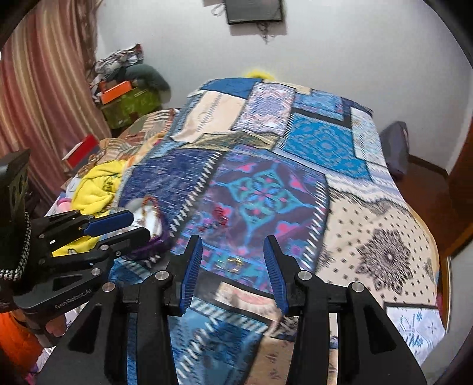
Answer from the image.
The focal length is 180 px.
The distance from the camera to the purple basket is 9.2 inches.
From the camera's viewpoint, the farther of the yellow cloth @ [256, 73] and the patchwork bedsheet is the yellow cloth.
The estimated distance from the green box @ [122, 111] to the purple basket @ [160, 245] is 62.1 inches.
